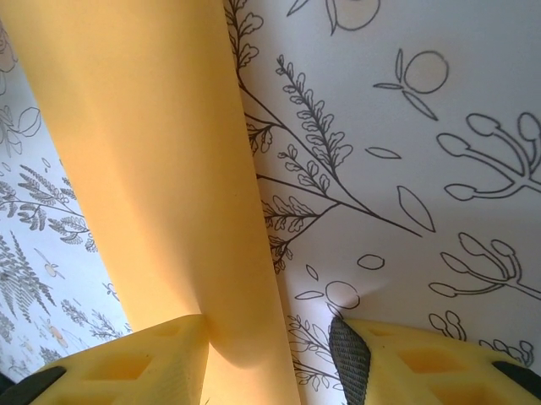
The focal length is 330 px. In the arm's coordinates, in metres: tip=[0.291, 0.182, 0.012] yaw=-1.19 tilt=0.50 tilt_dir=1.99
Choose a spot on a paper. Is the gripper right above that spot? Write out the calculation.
Paper: at (152, 153)
Spot straight below the gripper: (277, 327)
Error right in the image ≈ -0.031 m
Error up in the image ≈ 0.050 m
Image right, in the arm's axes = (cos(yaw), sin(yaw)) = (cos(-1.19), sin(-1.19)) = (0.372, -0.928)
Image up, in the arm's axes = (-sin(yaw), cos(yaw)) = (0.928, 0.372)
Move = error right × image right + error up × image up = -0.031 × (0.372, -0.928) + 0.050 × (0.928, 0.372) = (0.035, 0.047) m
Target = tip + move = (0.291, 0.182) + (0.035, 0.047) = (0.326, 0.229) m
Distance to move = √(0.035² + 0.047²) = 0.059 m
Lined up (within 0.02 m)? 0.059 ≥ 0.02, so no
